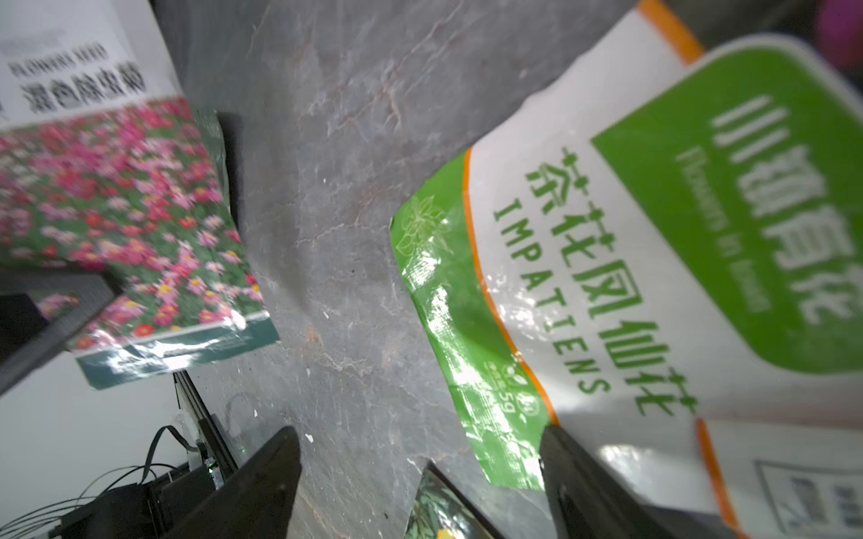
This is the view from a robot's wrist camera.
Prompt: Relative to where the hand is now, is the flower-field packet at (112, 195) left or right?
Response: Relative to the end effector, the flower-field packet at (112, 195) falls on the left.

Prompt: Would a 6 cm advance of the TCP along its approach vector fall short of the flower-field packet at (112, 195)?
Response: yes

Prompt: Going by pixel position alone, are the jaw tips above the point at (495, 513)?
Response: Yes.

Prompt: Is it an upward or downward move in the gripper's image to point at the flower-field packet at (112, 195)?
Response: To line up on the flower-field packet at (112, 195), the camera view shows the gripper should go up.

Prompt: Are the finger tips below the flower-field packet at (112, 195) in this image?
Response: Yes.

